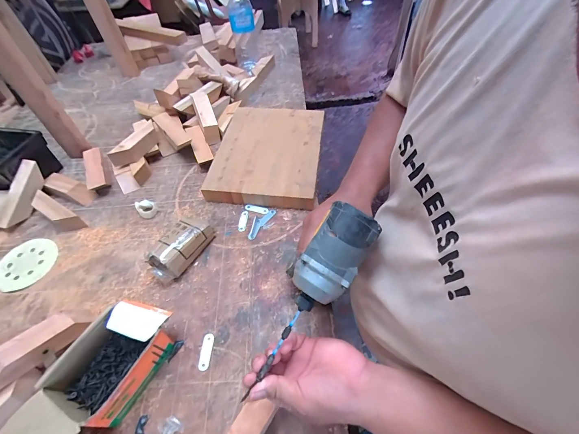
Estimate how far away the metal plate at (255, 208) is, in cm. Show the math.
Endpoints: (244, 206), (268, 211)
Physical span ≈ 5.6 cm
Span in the image = √((268 - 244)² + (211 - 206)²) = 25 px
Focal length ≈ 280 px
Depth = focal length · physical span / span in the image = 280 · 5.6 / 25 = 62.7 cm
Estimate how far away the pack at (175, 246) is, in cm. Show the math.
Endpoints: (206, 222), (156, 277)
Physical span ≈ 15.1 cm
Span in the image = √((206 - 156)² + (277 - 222)²) = 74 px
Depth = focal length · physical span / span in the image = 280 · 15.1 / 74 = 57.1 cm
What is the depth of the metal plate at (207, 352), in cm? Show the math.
Endpoints: (209, 333), (202, 371)
Physical span ≈ 6.5 cm
Span in the image = √((209 - 202)² + (371 - 333)²) = 39 px
Depth = focal length · physical span / span in the image = 280 · 6.5 / 39 = 46.7 cm
